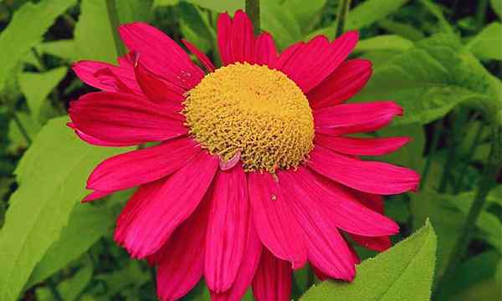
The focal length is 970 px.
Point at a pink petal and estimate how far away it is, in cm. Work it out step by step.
Pixel: (226, 228)
Edges: (219, 292), (238, 165)
Span in the image = √((238 - 219)² + (292 - 165)²) = 128 px
Actual span ≈ 2.0 cm
Distance from the camera = focal length · actual span / span in the image = 970 · 2.0 / 128 = 15.2 cm
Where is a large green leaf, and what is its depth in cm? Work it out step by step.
Pixel: (431, 79)
Edges: (354, 98), (498, 79)
Span in the image = √((498 - 354)² + (98 - 79)²) = 145 px
Actual span ≈ 2.9 cm
Distance from the camera = focal length · actual span / span in the image = 970 · 2.9 / 145 = 19.4 cm
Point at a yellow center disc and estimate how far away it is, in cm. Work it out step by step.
Pixel: (252, 116)
Edges: (188, 93), (312, 140)
Span in the image = √((312 - 188)² + (140 - 93)²) = 133 px
Actual span ≈ 2.3 cm
Distance from the camera = focal length · actual span / span in the image = 970 · 2.3 / 133 = 16.8 cm
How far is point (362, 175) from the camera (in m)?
0.168
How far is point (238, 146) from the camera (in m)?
0.166
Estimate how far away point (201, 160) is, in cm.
16.5
